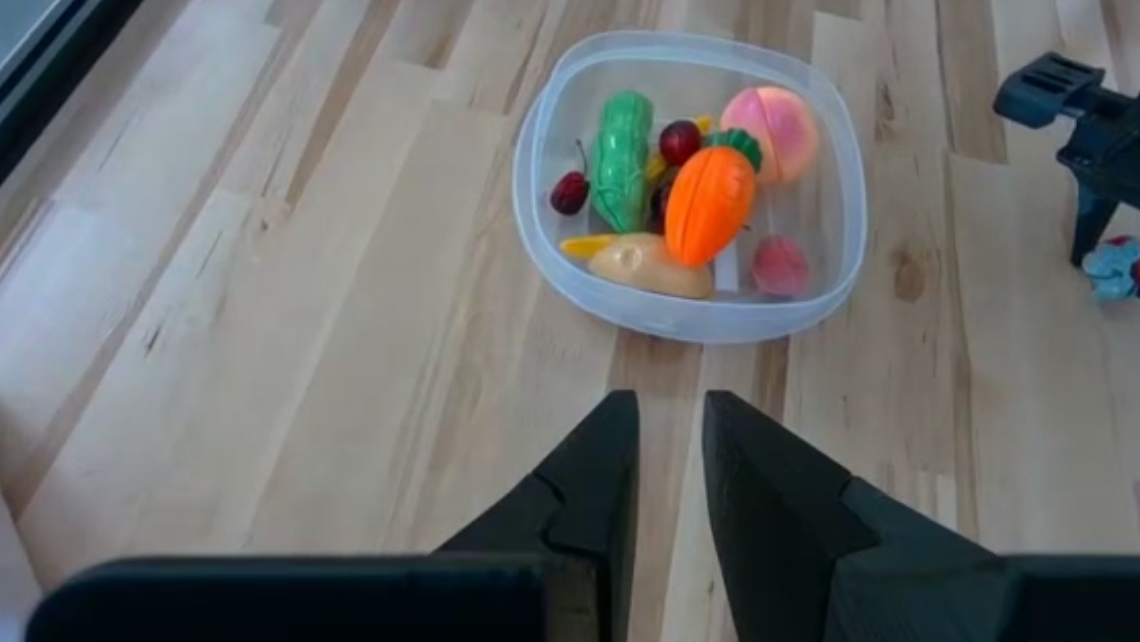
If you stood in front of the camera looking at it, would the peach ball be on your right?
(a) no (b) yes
(a)
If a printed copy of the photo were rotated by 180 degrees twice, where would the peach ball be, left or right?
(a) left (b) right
(b)
